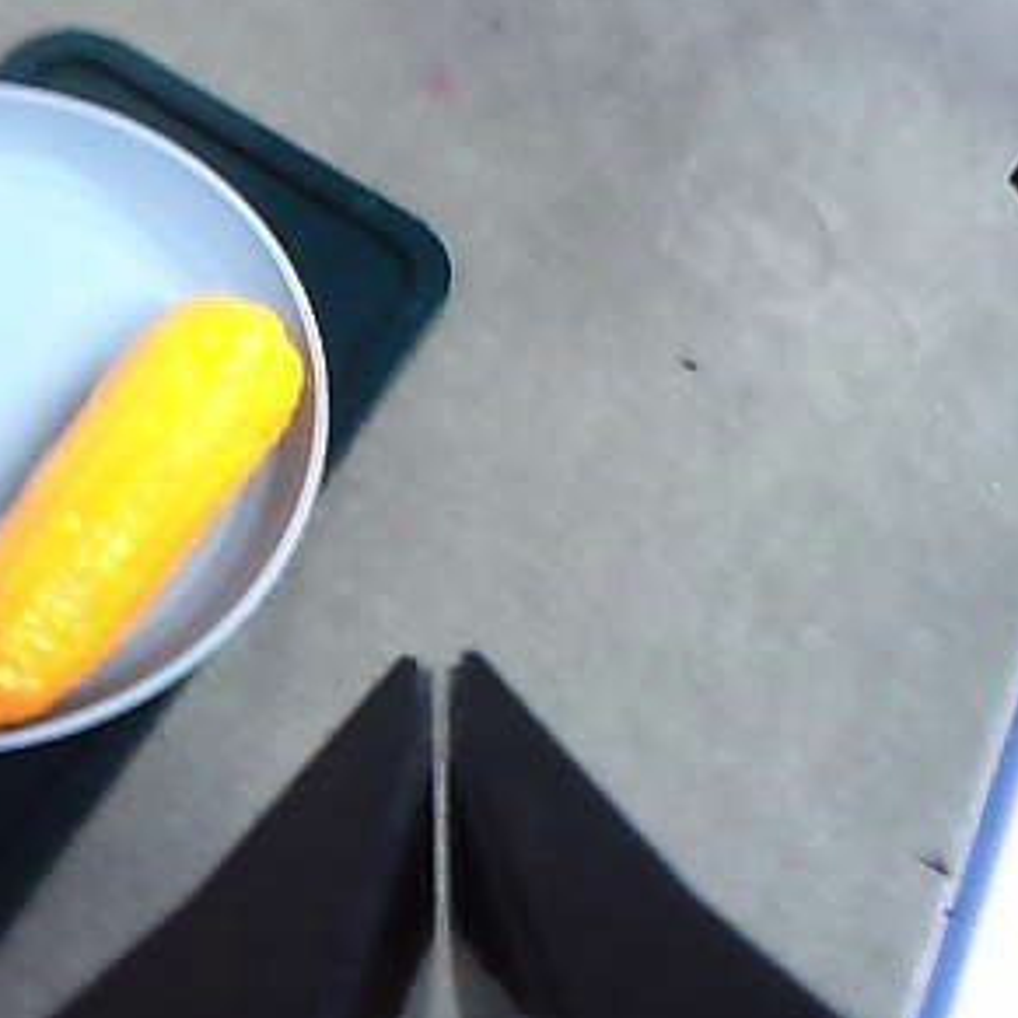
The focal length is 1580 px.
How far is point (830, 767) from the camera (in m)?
0.456
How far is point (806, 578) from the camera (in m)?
0.488
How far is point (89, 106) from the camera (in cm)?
49.3
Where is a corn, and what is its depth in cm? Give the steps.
Pixel: (180, 421)
Endpoints: (36, 467), (170, 573)
Apparent span = √((170 − 36)² + (573 − 467)²) = 171 px
Physical span ≈ 4.6 cm
Depth = focal length × physical span / apparent span = 1580 × 4.6 / 171 = 42.5 cm
